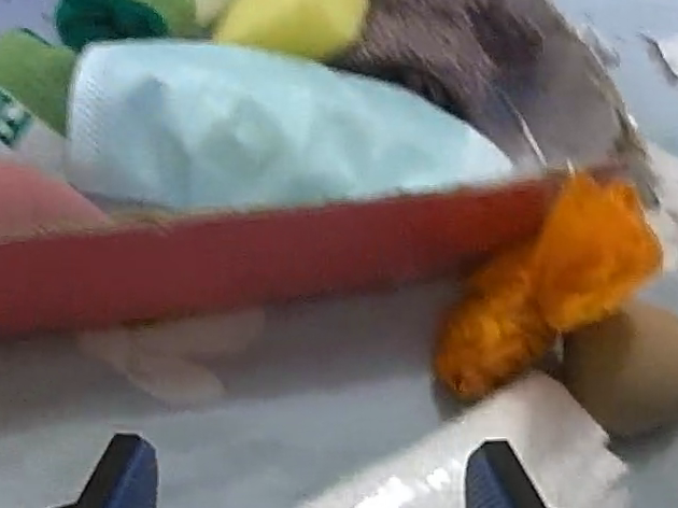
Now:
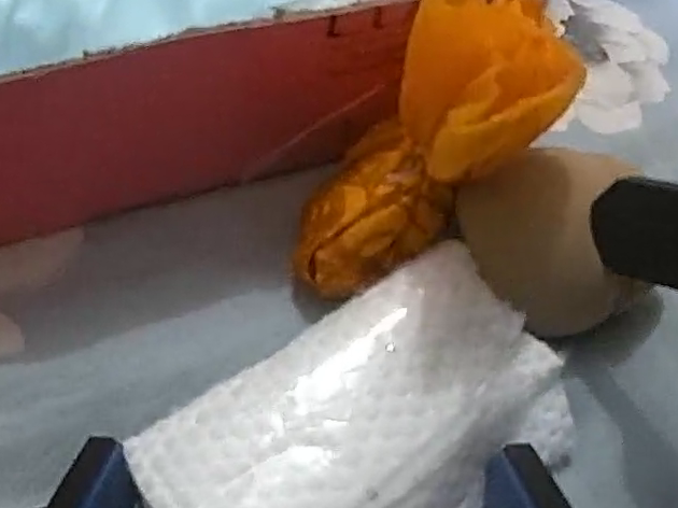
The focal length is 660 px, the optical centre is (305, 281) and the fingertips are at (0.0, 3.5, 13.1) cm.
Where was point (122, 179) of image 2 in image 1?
[309, 280]
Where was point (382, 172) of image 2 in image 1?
[509, 310]
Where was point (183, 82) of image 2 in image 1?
[381, 227]
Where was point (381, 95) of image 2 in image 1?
[504, 241]
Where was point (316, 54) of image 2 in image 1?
[472, 216]
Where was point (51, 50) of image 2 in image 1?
[261, 169]
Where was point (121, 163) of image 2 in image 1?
[314, 271]
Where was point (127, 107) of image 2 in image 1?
[337, 239]
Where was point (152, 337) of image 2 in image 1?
[324, 405]
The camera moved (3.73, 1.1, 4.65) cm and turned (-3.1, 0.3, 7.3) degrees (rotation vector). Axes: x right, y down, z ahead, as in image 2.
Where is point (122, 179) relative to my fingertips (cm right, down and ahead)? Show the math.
Match in image 1: (309, 280)
Lens distortion: small
With the camera's turn undone = (309, 280) rotated by (3.1, -0.3, -7.3) degrees = (303, 244)
Disparity in x = 303 - 122 = 181 px
Pixels from centre = 303 - 305 = -2 px
Depth = (focal length * move right - pixels from centre * move ahead) / disparity = (660 * 3.73 - (-2) * 4.65) / 181 = (2461.8 - (-9.3)) / 181 = 2471.1 / 181 = 13.7 cm
Right of the camera ~ -3.9 cm
Down from the camera ~ -2.2 cm
From the fingertips = (right, down, depth) - fingertips = (-3.9, -2.2, 13.7) - (0.0, 3.5, 13.1) = (-3.9, -5.7, 0.6) cm
Between the fingers? no
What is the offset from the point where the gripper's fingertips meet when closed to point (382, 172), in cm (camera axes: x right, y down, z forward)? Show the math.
Match in image 1: (509, 310)
Lens distortion: small
With the camera's turn undone = (509, 310) rotated by (3.1, -0.3, -7.3) degrees = (505, 248)
Disparity in x = 505 - 382 = 123 px
Pixels from centre = 505 - 305 = 200 px
Depth = (focal length * move right - pixels from centre * move ahead) / disparity = (660 * 3.73 - 200 * 4.65) / 123 = (2461.8 - 930) / 123 = 1531.8 / 123 = 12.5 cm
Right of the camera = (x - centre x) * depth / focal length = (382 - 305) * 12.5 / 660 = 1.5 cm
Down from the camera = (y - centre y) * depth / focal length = (172 - 281) * 12.5 / 660 = -2.1 cm
From the fingertips = (right, down, depth) - fingertips = (1.5, -2.1, 12.5) - (0.0, 3.5, 13.1) = (1.5, -5.6, -0.6) cm
Between the fingers? no
